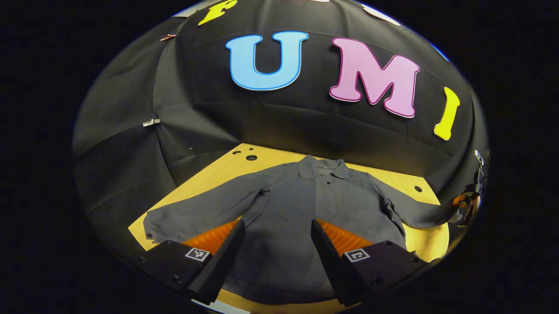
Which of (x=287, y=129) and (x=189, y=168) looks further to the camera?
(x=189, y=168)

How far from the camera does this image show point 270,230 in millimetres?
299

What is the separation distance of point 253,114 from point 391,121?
591 mm

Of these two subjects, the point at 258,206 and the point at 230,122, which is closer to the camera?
the point at 258,206

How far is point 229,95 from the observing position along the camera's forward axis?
54.7 cm

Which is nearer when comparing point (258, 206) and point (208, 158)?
point (258, 206)

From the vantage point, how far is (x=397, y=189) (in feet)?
1.41

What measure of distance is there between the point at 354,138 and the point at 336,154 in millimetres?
126

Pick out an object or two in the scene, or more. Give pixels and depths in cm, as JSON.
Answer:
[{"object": "grey collared jacket", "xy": [305, 209], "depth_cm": 36.7}, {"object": "wooden table", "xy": [209, 179], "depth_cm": 49.3}]

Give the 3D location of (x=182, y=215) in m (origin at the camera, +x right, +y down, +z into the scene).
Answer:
(-0.272, 0.177, 0.295)

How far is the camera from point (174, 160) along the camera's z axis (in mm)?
641

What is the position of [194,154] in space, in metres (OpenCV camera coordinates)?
(-0.502, -0.038, 0.721)

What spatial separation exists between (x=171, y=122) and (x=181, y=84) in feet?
0.84

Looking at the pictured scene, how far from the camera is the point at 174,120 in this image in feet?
1.92

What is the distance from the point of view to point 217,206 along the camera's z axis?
34.9 centimetres

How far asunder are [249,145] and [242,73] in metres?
0.45

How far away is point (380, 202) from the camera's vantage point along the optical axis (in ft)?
1.15

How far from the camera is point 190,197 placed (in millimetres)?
368
